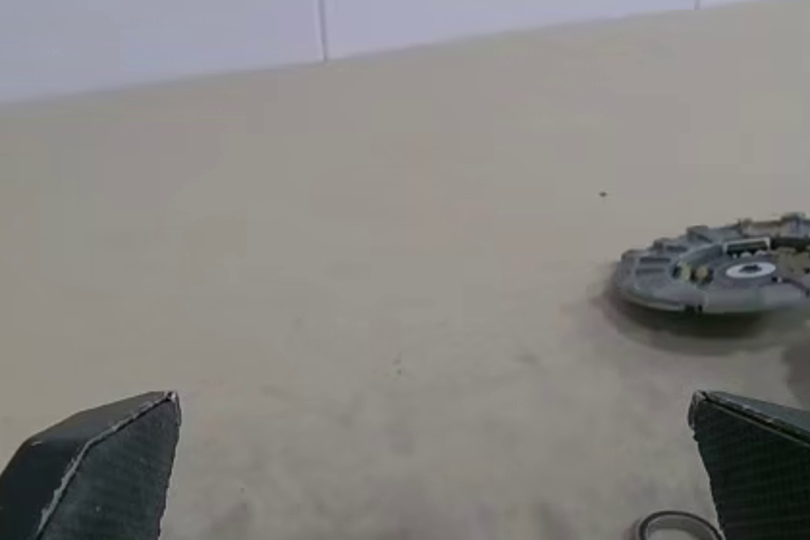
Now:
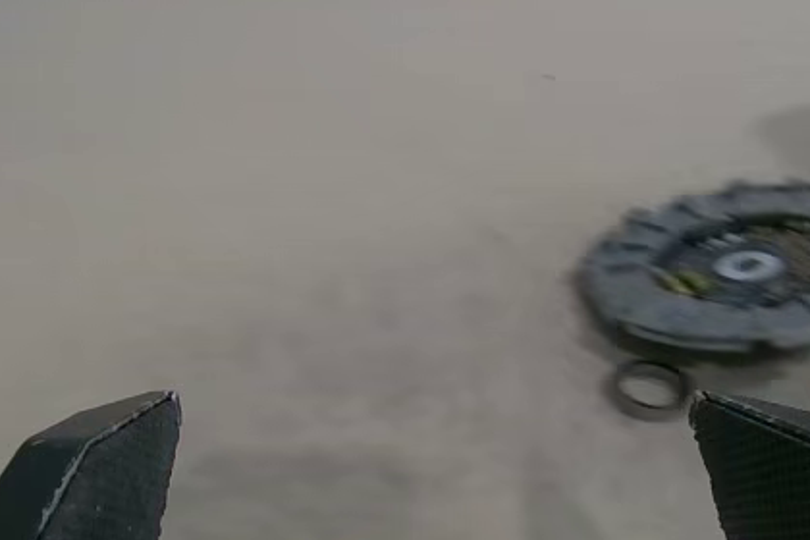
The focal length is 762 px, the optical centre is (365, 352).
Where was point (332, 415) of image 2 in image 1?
out of view
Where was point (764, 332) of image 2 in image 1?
hidden
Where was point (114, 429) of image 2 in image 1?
on the gripper
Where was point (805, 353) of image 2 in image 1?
out of view
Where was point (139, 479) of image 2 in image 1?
on the gripper
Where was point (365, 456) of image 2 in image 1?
out of view
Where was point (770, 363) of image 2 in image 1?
out of view
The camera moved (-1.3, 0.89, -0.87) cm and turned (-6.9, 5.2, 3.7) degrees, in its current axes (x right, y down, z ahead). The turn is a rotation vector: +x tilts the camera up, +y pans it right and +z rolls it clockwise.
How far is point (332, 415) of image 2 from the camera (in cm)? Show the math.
Same point in image 1: out of view, so can't triangulate
Depth by eye: about 19.8 cm
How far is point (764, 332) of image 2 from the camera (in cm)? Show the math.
Same point in image 1: hidden, so can't triangulate
Depth by eye: about 17.6 cm
